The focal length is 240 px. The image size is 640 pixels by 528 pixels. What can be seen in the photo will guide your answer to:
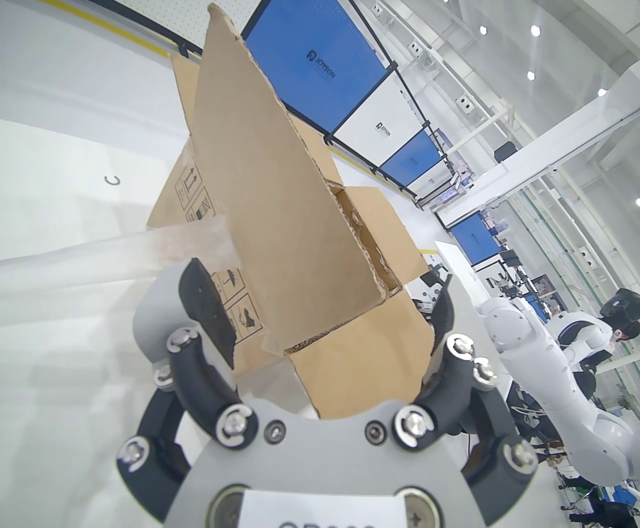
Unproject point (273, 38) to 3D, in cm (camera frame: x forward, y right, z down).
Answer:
(184.2, -43.3, -183.2)

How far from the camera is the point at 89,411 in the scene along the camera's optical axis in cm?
19.8

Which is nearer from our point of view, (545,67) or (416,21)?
(545,67)

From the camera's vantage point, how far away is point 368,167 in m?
3.929

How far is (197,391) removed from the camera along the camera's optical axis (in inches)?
2.67

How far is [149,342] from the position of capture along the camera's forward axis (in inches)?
3.24

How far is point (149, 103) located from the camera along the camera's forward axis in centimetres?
125.7

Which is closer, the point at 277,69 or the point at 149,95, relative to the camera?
the point at 149,95

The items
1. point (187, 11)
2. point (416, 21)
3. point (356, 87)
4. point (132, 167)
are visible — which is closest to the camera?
point (132, 167)

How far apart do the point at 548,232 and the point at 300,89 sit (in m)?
7.118

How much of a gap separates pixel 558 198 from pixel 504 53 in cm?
357.2

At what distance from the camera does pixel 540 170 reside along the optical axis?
4.245 meters

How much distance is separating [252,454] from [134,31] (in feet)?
8.042

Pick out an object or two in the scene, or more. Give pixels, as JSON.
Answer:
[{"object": "clear tape strip", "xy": [150, 247]}]

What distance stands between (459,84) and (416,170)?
2.691m

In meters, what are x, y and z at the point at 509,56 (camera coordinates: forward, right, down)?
(4.664, 3.934, -4.483)

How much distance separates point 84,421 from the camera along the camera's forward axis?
0.192 metres

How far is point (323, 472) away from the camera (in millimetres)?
52
